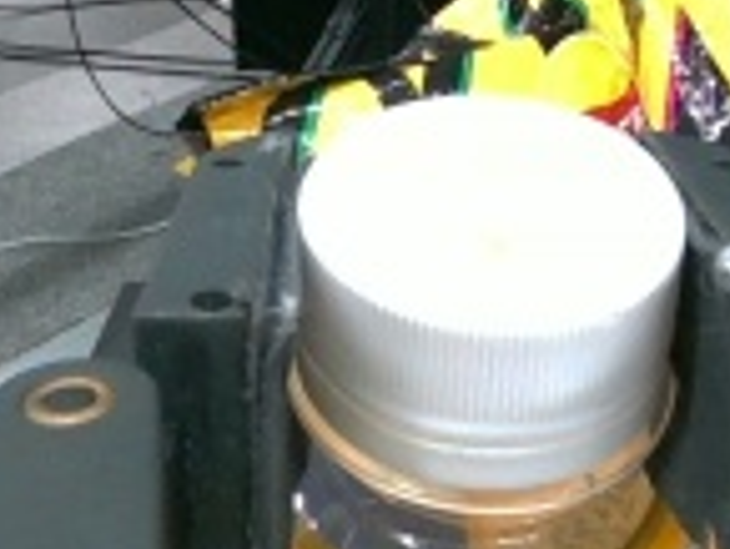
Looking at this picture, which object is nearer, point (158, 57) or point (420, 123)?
point (420, 123)

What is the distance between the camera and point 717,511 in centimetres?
8.5

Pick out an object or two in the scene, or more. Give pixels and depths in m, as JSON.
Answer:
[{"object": "white cap", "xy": [485, 259], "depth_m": 0.081}]

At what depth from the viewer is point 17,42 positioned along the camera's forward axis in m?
1.903

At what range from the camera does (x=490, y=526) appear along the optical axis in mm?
85

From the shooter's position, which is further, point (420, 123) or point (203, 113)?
point (203, 113)

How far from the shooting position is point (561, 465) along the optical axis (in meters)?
0.082

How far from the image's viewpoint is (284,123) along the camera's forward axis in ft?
0.658

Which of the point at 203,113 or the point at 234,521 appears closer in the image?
the point at 234,521

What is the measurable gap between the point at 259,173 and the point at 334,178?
0.010 m

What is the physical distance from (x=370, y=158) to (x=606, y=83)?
162mm

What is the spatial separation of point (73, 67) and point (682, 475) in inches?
73.57

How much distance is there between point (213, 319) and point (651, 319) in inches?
1.26

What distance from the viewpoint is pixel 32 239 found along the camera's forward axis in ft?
4.922

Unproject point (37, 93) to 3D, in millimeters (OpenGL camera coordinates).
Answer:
(-536, 299, -1774)

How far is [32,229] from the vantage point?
4.982 feet

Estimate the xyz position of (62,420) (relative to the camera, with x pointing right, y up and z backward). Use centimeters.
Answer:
(-1.9, -0.9, -6.9)

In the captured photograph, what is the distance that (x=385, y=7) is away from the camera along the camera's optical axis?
136.1 cm
